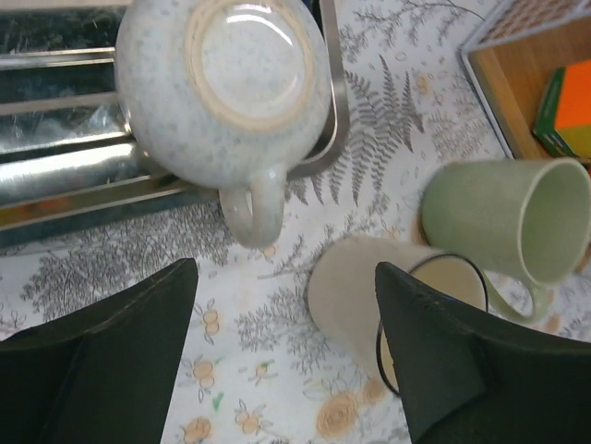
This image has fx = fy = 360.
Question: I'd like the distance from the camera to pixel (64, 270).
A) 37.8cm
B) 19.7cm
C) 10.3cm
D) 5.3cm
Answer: B)

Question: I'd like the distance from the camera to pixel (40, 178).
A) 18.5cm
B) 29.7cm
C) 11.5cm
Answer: A)

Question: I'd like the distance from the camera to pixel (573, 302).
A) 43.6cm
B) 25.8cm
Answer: A)

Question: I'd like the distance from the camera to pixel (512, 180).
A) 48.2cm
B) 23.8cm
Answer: B)

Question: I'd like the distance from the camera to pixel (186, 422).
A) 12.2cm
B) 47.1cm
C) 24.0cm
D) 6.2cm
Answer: C)

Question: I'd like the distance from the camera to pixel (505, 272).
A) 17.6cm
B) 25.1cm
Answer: B)

